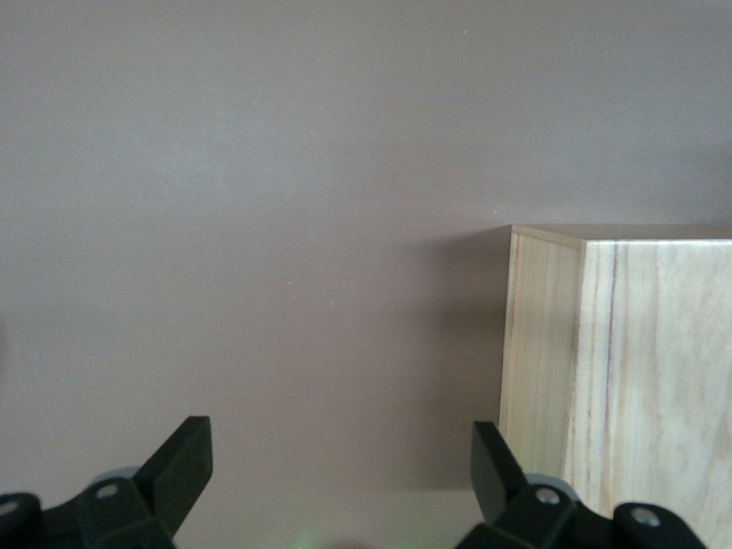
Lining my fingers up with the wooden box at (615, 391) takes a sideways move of 25.3 centimeters right.
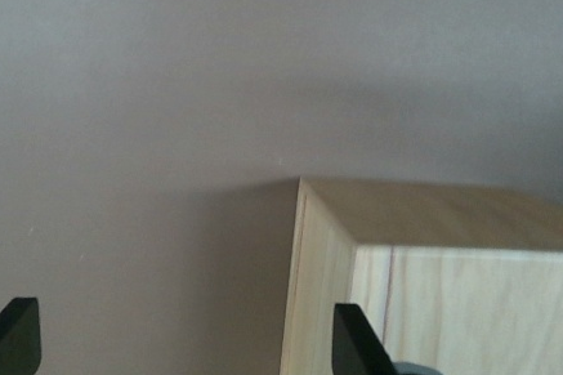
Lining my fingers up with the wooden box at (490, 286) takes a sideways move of 22.2 centimeters right.
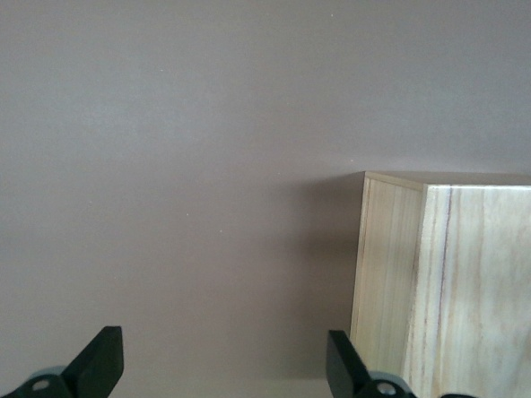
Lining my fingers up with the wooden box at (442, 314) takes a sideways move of 25.5 centimeters right.
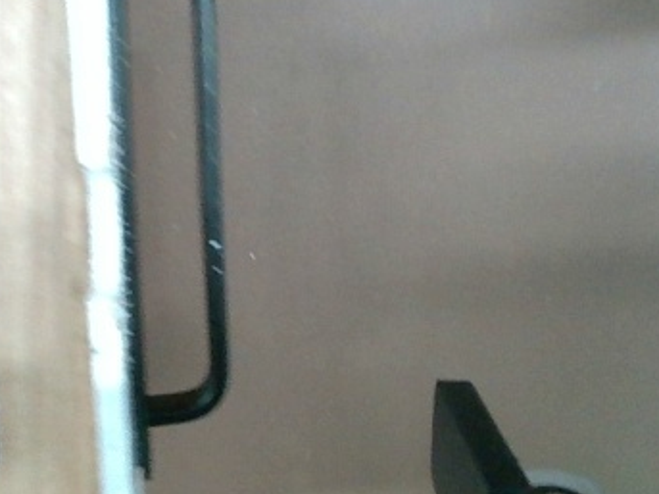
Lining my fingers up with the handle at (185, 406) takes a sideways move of 2.0 centimeters left.
